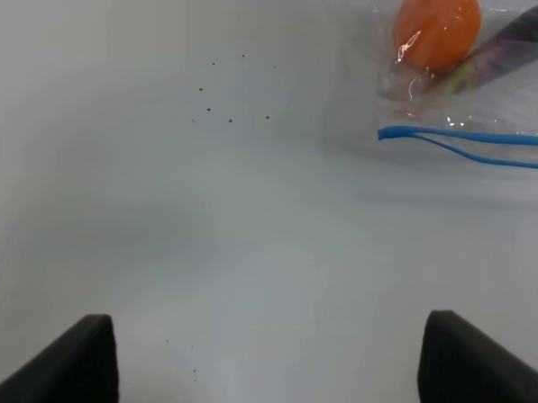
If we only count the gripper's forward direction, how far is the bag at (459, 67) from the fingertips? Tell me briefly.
Something like 309 millimeters.

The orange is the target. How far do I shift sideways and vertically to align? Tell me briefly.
About 121 millimeters right and 47 millimeters up.

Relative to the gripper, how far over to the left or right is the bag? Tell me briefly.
Roughly 147 millimeters right.

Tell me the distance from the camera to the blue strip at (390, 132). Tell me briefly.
Maybe 388 millimeters.

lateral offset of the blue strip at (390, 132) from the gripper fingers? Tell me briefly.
Should be 94 millimeters right.

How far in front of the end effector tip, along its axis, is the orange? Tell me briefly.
Around 295 millimeters forward.

